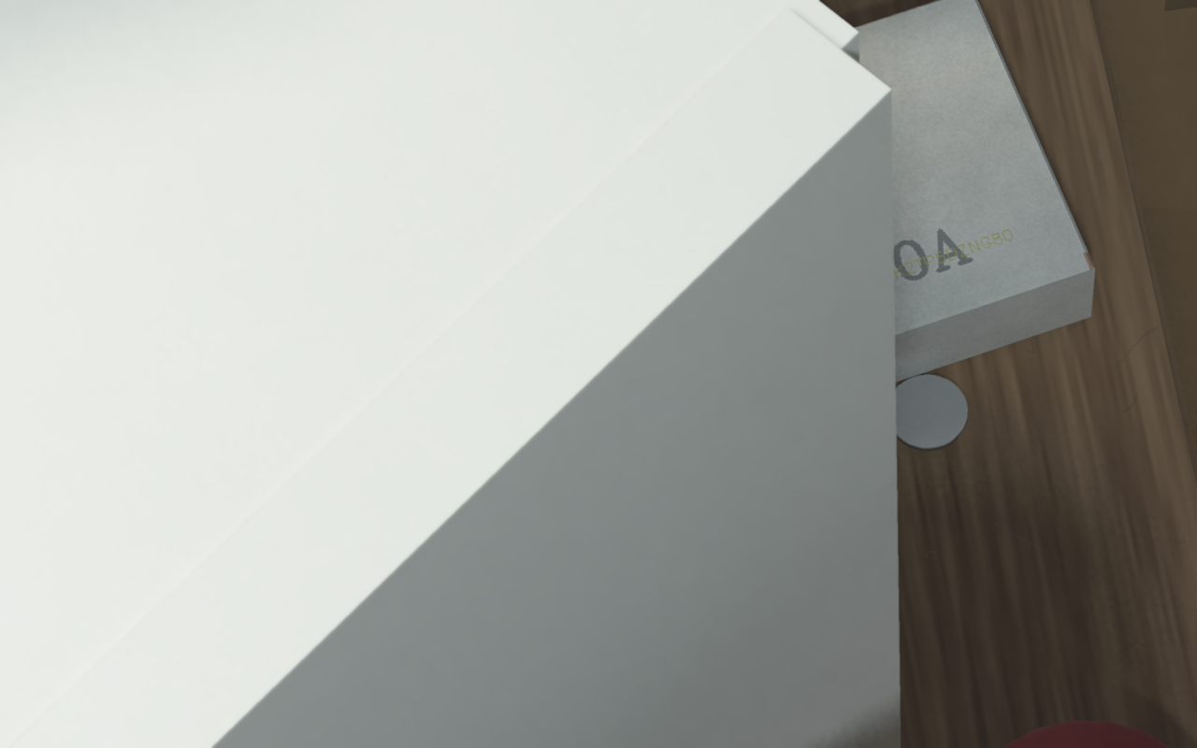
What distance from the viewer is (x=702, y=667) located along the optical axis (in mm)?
584

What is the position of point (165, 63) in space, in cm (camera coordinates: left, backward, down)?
(5.4, -49.9, -3.9)

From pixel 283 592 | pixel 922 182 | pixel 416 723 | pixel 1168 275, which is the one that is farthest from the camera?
pixel 1168 275

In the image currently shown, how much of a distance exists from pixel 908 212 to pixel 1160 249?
0.85 m

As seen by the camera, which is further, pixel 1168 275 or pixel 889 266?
pixel 1168 275

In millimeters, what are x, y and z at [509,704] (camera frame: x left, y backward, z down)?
(12, -529, 44)

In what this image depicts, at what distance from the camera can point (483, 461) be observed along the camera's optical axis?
0.47 meters

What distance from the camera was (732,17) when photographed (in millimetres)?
496

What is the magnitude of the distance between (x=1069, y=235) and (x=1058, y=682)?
0.346 ft

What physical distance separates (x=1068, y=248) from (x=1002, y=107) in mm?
41

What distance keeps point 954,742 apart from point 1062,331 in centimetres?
10.8

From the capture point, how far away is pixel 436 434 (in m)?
0.47

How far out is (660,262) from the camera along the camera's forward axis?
0.48 metres

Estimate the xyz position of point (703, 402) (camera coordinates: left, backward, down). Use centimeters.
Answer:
(-1.3, -51.1, 0.4)

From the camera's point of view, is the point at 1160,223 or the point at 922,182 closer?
the point at 922,182

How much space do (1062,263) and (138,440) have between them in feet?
1.61

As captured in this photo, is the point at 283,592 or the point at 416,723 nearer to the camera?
the point at 283,592

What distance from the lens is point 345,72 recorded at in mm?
496

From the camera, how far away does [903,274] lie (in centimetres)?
94.0

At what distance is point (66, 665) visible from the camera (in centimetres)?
46.5

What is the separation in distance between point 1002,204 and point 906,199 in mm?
23

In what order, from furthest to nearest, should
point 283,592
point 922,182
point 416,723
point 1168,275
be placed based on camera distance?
1. point 1168,275
2. point 922,182
3. point 416,723
4. point 283,592

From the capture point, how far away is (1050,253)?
940 mm
